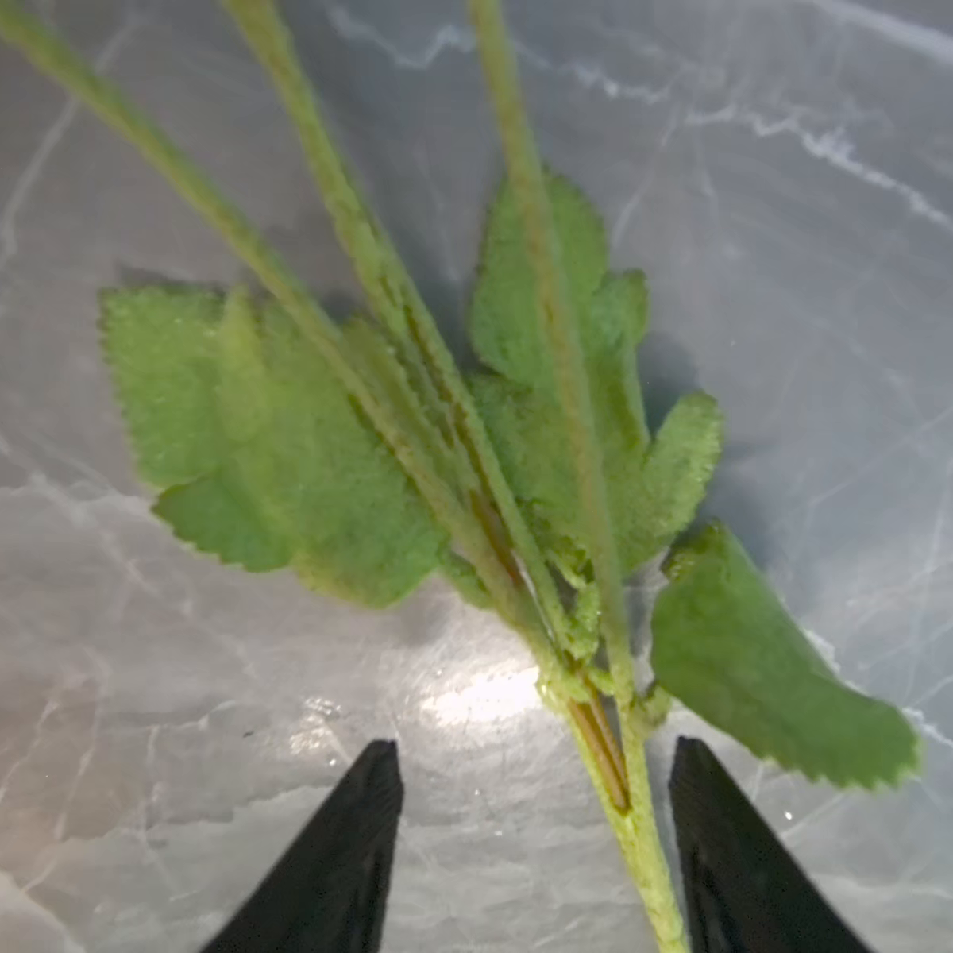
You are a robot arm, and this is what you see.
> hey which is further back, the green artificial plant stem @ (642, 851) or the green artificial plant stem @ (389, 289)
the green artificial plant stem @ (642, 851)
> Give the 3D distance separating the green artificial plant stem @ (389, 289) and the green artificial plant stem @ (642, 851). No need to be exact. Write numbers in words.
five inches
